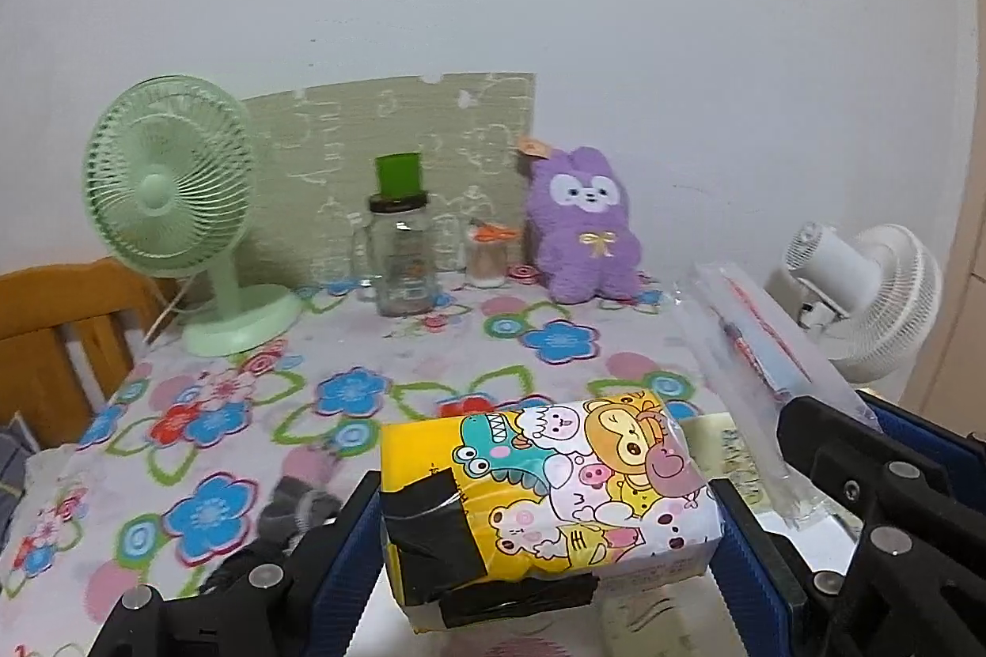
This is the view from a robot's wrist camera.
Question: If you traced a finger across the picture starting from its right side, would it hit the cartoon-printed tissue pack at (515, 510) after the green desk fan?
Answer: No

Question: If you stood in front of the camera facing into its lens, which hand would be on the side of the green desk fan: left or right?
Answer: Right

Question: Shooting from very close at one fixed distance, which of the purple plush toy or the cartoon-printed tissue pack would need fewer photos stitched together to cover all of it?
Answer: The cartoon-printed tissue pack

Question: Pulling a blind down over this picture from the top, which disappears first: the purple plush toy or the cartoon-printed tissue pack?
Answer: The purple plush toy

Question: In a camera coordinate system whose z axis points into the scene, would the purple plush toy sit at a higher z than the cartoon-printed tissue pack?
Answer: Yes

Question: If a function returns true when its first argument is nearer the camera, does `check(the purple plush toy, the green desk fan)` return true?
Answer: No

